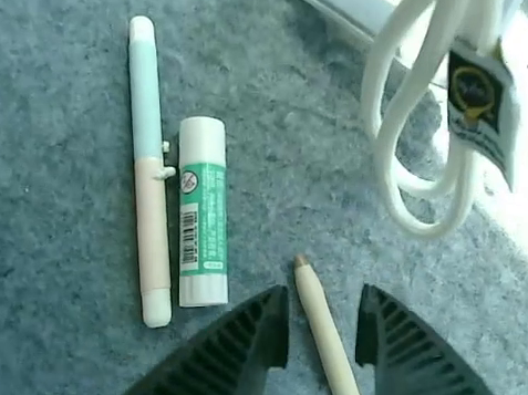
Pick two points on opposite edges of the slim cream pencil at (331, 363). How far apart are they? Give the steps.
Real size ~ 1.1 cm
Edge pixels: (322, 367), (347, 359)
Size in the image = sqrt((347 - 322)**2 + (367 - 359)**2) = 26 px
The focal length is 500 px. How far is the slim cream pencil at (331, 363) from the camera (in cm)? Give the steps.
Distance from the camera = focal length * real size / size in the image = 500 * 1.1 / 26 = 21.2 cm
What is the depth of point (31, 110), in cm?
21.8
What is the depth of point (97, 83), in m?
0.226
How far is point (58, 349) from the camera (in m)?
0.199
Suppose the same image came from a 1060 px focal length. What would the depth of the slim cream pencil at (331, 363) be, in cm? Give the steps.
Distance from the camera = focal length * real size / size in the image = 1060 * 1.1 / 26 = 44.8 cm
